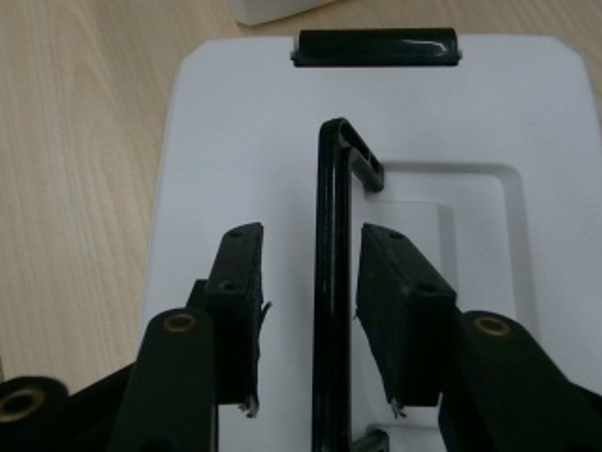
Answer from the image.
Seen from the camera, of the spot at pixel (538, 266) and the spot at pixel (362, 147) the further one is the spot at pixel (538, 266).
The depth of the spot at pixel (277, 409) is 0.14m.
distance from the spot at pixel (277, 409) to the spot at pixel (27, 245) is roughly 0.14m
Straight-line distance, the spot at pixel (362, 147) to the spot at pixel (538, 266): 0.08m.
The estimated depth of the spot at pixel (27, 245) from the camera is 0.18m.
As the crow flies, the spot at pixel (488, 134) to the spot at pixel (345, 279) is 0.11m.
In camera coordinates, the spot at pixel (360, 102) has a depth of 0.17m.
Of the spot at pixel (488, 134) and the spot at pixel (345, 279), the shallower in depth is the spot at pixel (345, 279).
